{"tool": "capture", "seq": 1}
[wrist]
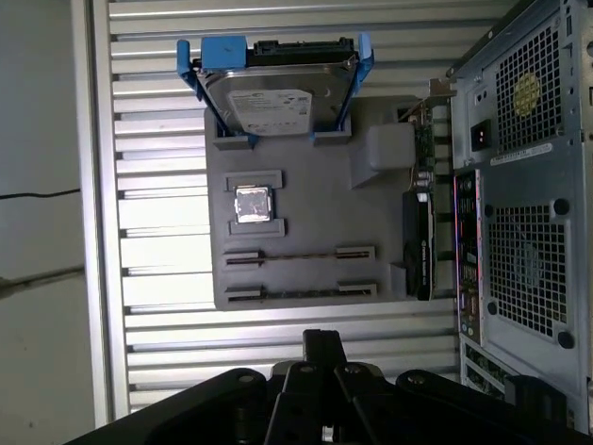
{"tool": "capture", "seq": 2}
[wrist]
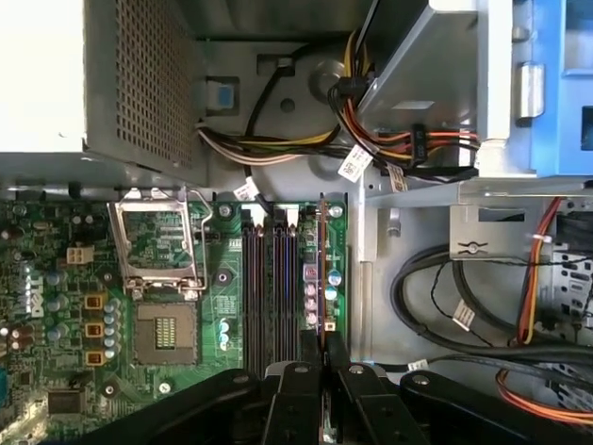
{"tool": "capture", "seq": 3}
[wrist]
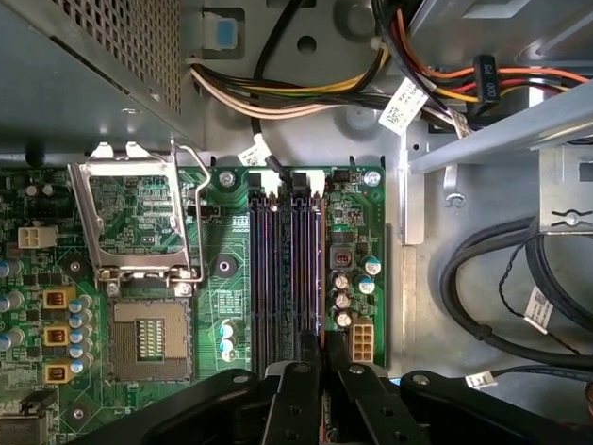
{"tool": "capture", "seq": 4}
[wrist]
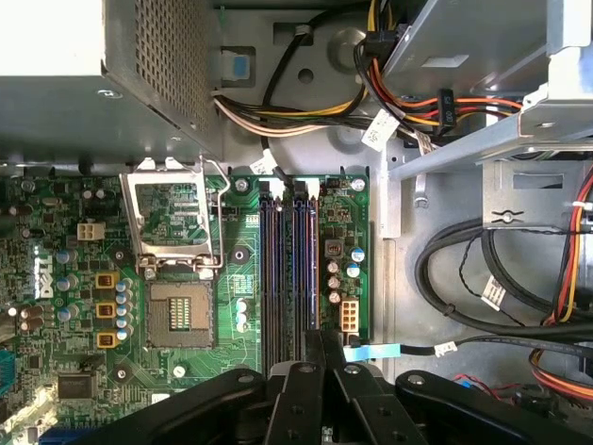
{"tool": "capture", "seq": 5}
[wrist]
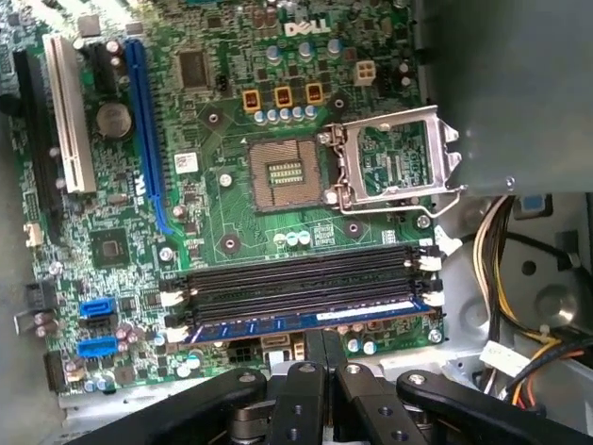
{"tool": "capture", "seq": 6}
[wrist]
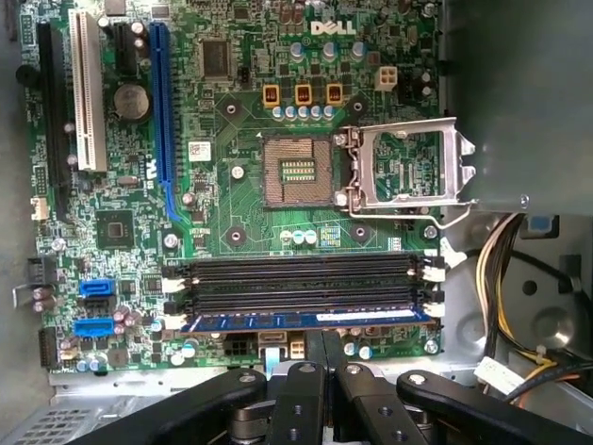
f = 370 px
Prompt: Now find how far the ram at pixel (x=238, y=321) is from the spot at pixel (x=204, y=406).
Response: 4.5 inches

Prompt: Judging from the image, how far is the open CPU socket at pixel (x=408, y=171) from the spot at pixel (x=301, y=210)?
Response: 2.7 inches

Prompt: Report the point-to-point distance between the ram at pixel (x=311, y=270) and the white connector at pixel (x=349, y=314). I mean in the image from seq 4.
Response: 1.4 inches

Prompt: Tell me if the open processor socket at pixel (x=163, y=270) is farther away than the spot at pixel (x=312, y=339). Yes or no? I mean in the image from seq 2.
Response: yes

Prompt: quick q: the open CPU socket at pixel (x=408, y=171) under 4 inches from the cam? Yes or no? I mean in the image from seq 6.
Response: no

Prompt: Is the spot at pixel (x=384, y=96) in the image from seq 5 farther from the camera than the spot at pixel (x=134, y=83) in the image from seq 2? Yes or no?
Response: yes

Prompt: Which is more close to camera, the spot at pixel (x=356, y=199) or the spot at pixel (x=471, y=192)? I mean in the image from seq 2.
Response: the spot at pixel (x=471, y=192)

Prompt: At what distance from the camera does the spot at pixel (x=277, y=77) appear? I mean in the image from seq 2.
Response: 9.8 inches

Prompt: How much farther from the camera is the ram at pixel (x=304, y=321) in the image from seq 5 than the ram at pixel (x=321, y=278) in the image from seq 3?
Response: 1.2 inches

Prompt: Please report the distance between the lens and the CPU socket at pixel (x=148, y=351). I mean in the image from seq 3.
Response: 7.3 inches

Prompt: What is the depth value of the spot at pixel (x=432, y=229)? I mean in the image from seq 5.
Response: 9.1 inches

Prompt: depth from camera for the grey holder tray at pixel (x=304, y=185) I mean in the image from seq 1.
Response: 14.5 inches

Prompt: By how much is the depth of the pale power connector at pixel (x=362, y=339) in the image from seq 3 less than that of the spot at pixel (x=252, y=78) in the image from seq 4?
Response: 2.5 inches

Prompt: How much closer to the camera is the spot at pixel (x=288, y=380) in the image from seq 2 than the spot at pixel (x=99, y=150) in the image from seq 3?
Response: 2.0 inches

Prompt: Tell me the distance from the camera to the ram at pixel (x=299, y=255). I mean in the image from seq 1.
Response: 14.4 inches

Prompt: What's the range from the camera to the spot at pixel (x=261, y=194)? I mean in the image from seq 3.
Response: 7.0 inches

